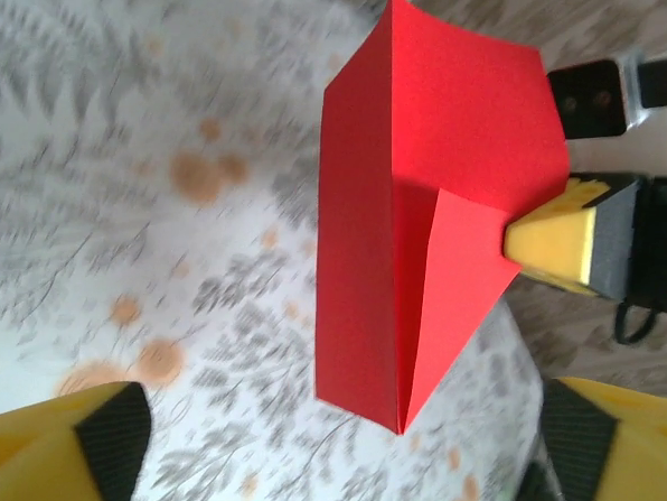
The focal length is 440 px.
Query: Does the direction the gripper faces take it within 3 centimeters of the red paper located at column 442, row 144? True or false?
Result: false
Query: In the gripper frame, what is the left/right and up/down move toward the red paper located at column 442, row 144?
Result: right 0.045 meters, up 0.026 meters
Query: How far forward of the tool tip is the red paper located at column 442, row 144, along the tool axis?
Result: 0.123 meters
